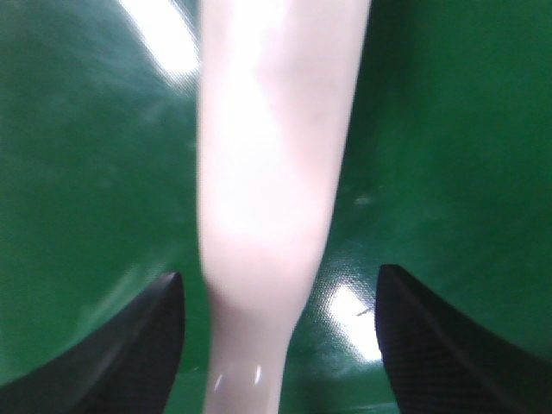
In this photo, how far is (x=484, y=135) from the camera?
0.546 ft

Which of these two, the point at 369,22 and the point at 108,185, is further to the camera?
the point at 108,185

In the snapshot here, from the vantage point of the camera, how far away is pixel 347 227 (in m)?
0.182

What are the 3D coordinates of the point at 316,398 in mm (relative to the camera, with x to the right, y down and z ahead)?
(20, 102, 213)

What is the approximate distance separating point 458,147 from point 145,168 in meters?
0.126

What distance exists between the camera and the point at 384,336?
11.2cm

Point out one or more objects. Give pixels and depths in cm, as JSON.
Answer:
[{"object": "broom", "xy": [266, 173], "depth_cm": 11.3}]

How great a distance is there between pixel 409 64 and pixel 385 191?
0.164ft

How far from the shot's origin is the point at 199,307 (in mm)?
199

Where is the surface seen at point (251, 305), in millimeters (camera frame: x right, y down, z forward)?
(-8, 35, 134)

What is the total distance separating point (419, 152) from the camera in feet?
0.557

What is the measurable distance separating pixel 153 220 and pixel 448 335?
0.135 metres

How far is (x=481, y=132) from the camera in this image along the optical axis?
6.54 inches

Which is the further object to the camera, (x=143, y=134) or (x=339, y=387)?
(x=339, y=387)

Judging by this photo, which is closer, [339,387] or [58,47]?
[58,47]

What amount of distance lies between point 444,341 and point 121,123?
0.466 feet

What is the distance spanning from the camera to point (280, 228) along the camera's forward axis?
0.119m

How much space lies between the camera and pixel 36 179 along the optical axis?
181 mm
